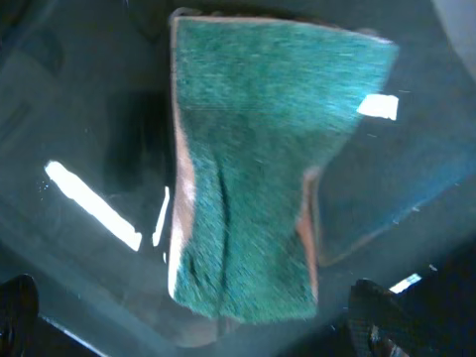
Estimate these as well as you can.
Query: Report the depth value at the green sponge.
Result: about 10.0 cm
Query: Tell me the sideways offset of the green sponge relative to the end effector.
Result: right 2.6 cm
